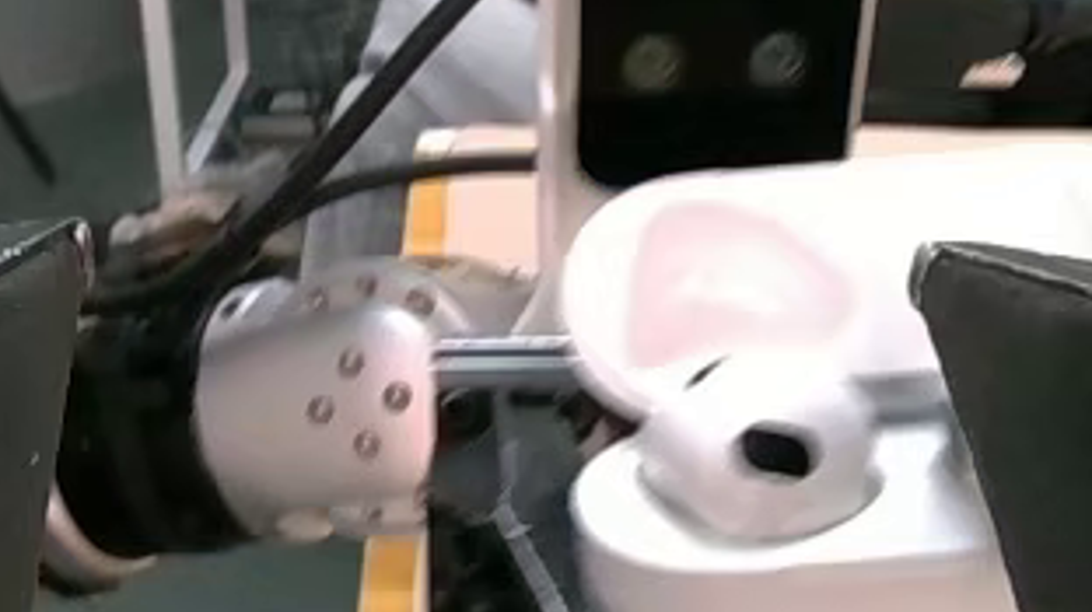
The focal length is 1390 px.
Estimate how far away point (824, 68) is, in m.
0.194
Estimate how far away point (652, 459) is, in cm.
14.3
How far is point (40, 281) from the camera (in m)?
0.092
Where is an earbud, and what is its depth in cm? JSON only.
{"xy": [757, 452], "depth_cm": 13.6}
